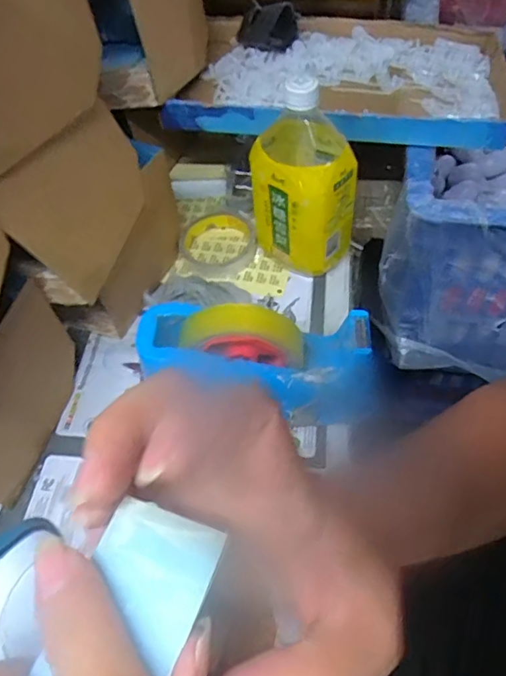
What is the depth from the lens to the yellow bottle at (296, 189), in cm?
51.1
